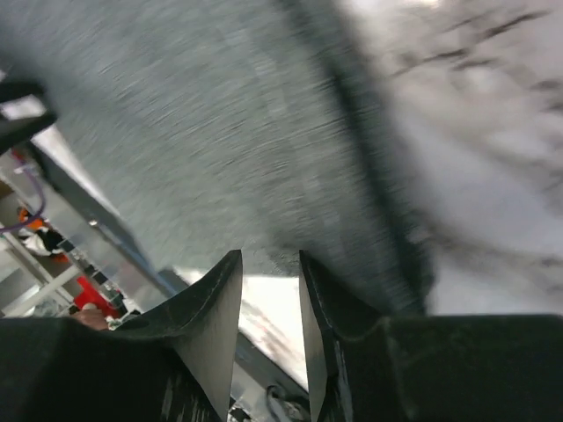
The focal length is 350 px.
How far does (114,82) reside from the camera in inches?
6.40

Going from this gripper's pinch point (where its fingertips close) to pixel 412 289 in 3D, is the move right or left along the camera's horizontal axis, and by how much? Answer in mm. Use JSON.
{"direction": "right", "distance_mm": 52}

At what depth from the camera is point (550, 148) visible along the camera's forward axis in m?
0.069

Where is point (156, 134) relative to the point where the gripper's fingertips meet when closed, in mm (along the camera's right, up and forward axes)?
(-56, 57, 18)

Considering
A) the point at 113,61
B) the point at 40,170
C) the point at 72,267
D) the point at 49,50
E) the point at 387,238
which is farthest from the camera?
the point at 72,267

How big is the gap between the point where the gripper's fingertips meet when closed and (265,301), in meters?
0.098

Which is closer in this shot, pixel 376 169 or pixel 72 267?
pixel 376 169

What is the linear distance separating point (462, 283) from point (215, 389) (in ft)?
0.265

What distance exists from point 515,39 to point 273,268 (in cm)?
13.6

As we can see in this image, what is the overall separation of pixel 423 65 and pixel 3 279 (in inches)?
101.80

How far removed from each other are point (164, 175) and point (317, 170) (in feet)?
0.339

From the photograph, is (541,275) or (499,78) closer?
(499,78)

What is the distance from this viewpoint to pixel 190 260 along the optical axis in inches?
9.12

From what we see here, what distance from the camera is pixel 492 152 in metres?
0.077

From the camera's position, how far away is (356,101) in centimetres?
9.1

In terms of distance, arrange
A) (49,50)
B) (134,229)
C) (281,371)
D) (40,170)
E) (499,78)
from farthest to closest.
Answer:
(40,170) → (281,371) → (134,229) → (49,50) → (499,78)

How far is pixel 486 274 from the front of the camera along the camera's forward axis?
0.100 m

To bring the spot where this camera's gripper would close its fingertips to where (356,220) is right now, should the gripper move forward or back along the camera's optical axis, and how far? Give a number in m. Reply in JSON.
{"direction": "back", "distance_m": 0.031}

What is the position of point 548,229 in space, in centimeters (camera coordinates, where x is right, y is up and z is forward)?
(6.2, -0.4, 8.0)

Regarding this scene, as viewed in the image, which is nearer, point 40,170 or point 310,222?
point 310,222

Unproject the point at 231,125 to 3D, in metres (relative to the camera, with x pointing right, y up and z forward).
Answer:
(-0.019, 0.033, 0.129)

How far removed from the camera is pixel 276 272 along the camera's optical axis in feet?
0.575

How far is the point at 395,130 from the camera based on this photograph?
0.292ft

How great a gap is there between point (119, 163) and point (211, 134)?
104 millimetres

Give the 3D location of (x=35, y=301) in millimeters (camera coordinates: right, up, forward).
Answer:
(-1353, -486, 1860)

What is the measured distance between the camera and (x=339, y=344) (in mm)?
44

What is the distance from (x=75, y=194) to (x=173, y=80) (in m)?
0.362
